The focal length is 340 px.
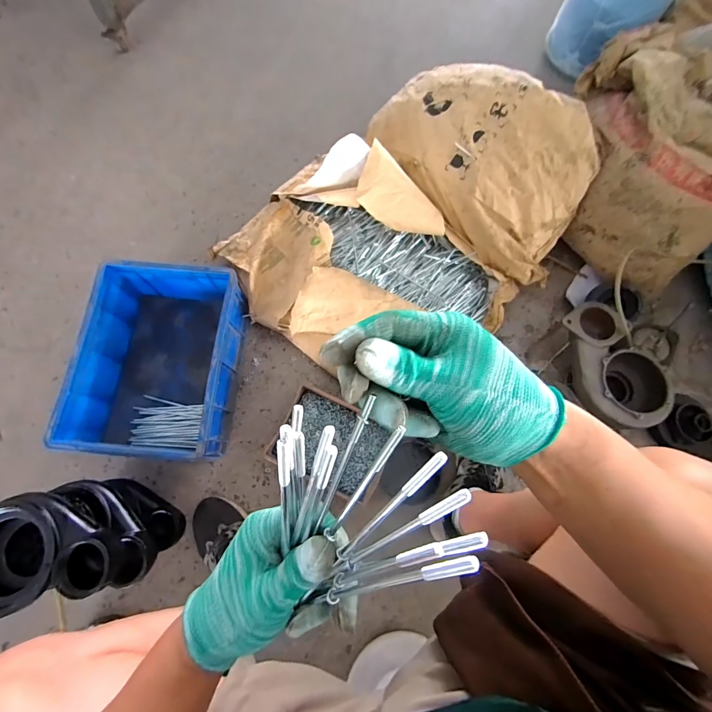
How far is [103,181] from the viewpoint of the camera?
37.71 inches

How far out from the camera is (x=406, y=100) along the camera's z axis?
2.739ft

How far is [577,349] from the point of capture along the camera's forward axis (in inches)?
30.24

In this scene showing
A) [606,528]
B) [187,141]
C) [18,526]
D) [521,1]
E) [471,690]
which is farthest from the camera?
[521,1]

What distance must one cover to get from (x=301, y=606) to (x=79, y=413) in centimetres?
67.7

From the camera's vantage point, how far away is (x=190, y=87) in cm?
106.3

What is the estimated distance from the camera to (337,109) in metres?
1.109

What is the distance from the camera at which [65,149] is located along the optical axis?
0.969m

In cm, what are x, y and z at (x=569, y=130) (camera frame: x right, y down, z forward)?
(44.4, -47.0, 71.4)

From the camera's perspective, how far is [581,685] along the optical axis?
0.300 metres

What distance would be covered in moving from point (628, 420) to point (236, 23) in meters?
1.552

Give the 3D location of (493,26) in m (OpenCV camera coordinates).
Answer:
(0.457, -1.096, 1.138)

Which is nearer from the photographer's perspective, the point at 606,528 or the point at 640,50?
the point at 606,528

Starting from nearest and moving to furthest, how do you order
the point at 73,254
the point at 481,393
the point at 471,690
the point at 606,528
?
the point at 481,393
the point at 606,528
the point at 471,690
the point at 73,254

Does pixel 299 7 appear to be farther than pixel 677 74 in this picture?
Yes

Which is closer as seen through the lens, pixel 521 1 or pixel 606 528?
pixel 606 528

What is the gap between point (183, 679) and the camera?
0.239 metres

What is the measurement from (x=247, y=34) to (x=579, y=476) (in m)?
1.481

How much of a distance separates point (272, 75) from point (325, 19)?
254mm

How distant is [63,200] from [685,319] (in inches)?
67.07

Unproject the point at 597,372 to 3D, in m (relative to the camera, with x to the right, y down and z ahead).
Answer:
(0.515, 0.036, 0.732)

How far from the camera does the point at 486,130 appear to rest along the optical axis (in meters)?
0.758

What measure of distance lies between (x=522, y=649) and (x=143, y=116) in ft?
4.771
